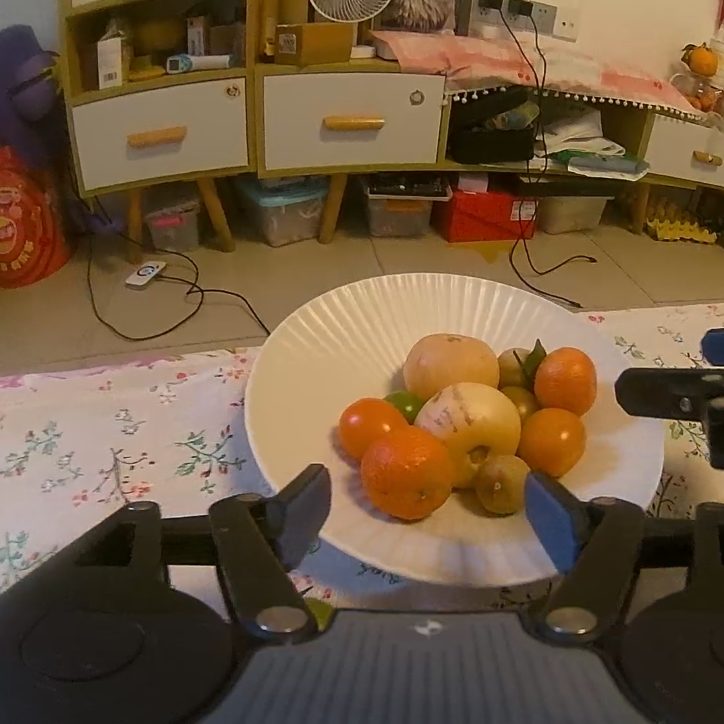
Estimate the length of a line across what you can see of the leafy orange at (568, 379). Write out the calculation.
Real span ≈ 3.4 cm
Endpoints: (535, 372), (597, 386)
Span in pixels = √((597 - 535)² + (386 - 372)²) = 64 px
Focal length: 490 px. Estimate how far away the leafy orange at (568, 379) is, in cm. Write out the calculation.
Depth = focal length × real span / span in pixels = 490 × 3.4 / 64 = 26.0 cm
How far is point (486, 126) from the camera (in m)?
0.962
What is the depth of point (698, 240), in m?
1.360
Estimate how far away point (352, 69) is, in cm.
81.2
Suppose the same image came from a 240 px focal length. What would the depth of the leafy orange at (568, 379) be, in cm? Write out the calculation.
Depth = focal length × real span / span in pixels = 240 × 3.4 / 64 = 12.8 cm
